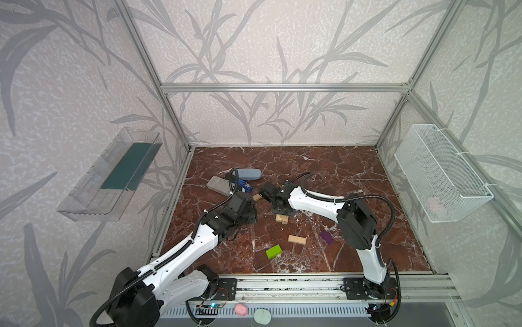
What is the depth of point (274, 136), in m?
1.238
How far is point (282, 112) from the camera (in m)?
1.107
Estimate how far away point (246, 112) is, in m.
1.103
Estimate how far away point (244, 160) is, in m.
1.172
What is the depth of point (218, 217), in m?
0.580
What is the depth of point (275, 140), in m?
1.257
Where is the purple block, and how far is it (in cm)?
(329, 238), 87.9 cm
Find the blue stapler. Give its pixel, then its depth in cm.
(232, 178), 103.9 cm
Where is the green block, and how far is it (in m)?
(275, 251), 0.826 m
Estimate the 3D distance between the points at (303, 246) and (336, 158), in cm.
56.5
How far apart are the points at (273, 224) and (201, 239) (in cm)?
45.5
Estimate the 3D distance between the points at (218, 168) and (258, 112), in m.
0.390
